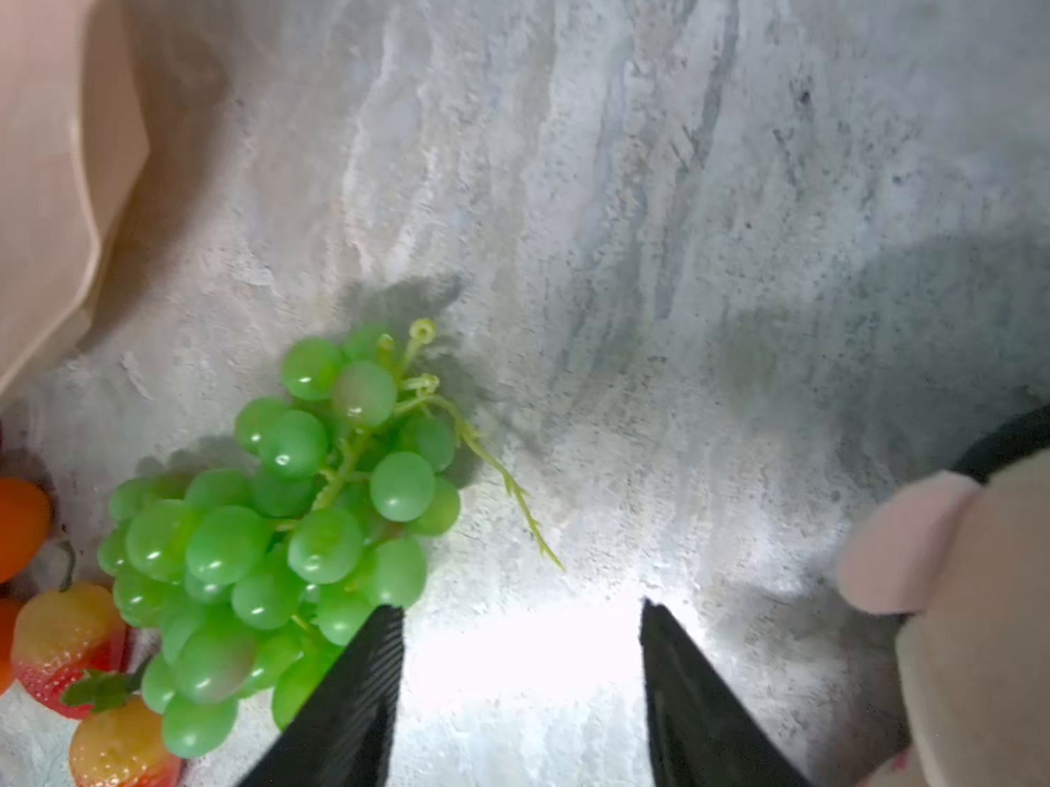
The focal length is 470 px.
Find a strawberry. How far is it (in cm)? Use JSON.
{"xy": [72, 631], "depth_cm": 19.0}
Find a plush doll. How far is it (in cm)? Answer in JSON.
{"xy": [1016, 550], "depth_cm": 7.5}
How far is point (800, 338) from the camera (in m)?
0.137
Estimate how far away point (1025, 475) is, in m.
0.078
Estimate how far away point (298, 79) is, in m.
0.181
